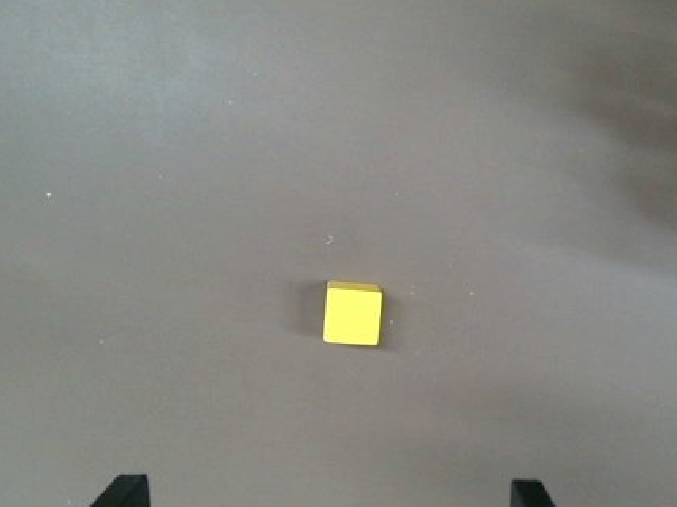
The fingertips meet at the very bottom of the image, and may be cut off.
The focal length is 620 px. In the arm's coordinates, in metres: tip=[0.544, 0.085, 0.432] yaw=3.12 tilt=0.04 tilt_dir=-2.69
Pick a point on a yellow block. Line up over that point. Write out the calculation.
Yellow block: at (349, 317)
Where the gripper would land: (345, 296)
Error right in the image ≈ 0.003 m
Error up in the image ≈ -0.019 m
Image right, in the arm's axes = (cos(yaw), sin(yaw)) = (cos(3.12), sin(3.12)) = (-1.000, 0.022)
Image up, in the arm's axes = (-sin(yaw), cos(yaw)) = (-0.022, -1.000)
Move = error right · image right + error up · image up = 0.003 · (-1.000, 0.022) + (-0.019) · (-0.022, -1.000) = (-0.003, 0.019) m
New position = tip + move = (0.544, 0.085) + (-0.003, 0.019) = (0.541, 0.104) m
Length of the move = √((-0.003)² + 0.019²) = 0.019 m
Lined up already (within 0.02 m)? 0.019 < 0.02, so yes
